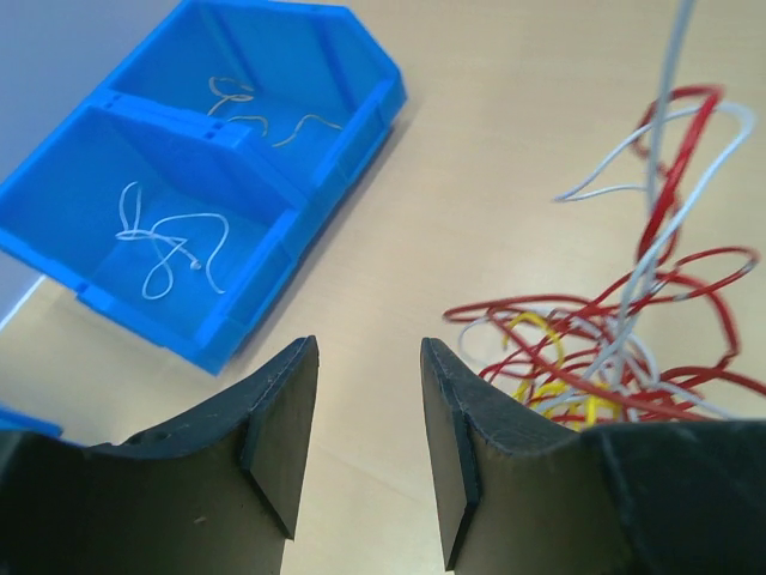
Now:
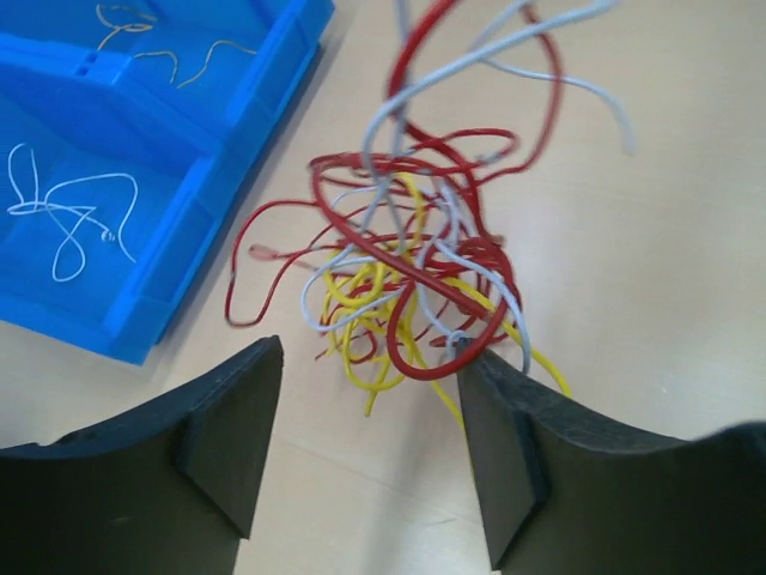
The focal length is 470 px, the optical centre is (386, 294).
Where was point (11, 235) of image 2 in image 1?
[111, 255]
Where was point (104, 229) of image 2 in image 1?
[193, 259]
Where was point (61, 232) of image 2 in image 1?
[157, 258]
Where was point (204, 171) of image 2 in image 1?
[290, 221]
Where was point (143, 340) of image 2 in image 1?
[221, 354]
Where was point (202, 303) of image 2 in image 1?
[270, 330]
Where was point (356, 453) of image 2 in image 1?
[392, 473]
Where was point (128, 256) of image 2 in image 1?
[212, 284]
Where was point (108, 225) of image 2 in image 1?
[197, 256]
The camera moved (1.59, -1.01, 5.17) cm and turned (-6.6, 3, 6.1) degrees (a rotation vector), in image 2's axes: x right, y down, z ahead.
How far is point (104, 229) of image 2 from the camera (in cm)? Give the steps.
Match in image 1: (193, 259)
Lens distortion: small
Without the rotation = (193, 259) rotated by (6.6, -3, -6.1) degrees = (155, 225)
Disparity in x = 155 - 104 = 51 px
Pixels from centre = 155 - 386 = -231 px
Depth = (focal length * move right - pixels from centre * move ahead) / disparity = (470 * 1.59 - (-231) * 5.17) / 51 = (747.3 - (-1194.27)) / 51 = 1941.57 / 51 = 38.1 cm
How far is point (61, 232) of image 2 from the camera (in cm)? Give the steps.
Match in image 1: (157, 258)
Lens distortion: small
Without the rotation = (157, 258) rotated by (6.6, -3, -6.1) degrees = (117, 228)
Disparity in x = 117 - 61 = 56 px
Pixels from centre = 117 - 386 = -269 px
Depth = (focal length * move right - pixels from centre * move ahead) / disparity = (470 * 1.59 - (-269) * 5.17) / 56 = (747.3 - (-1390.73)) / 56 = 2138.03 / 56 = 38.2 cm
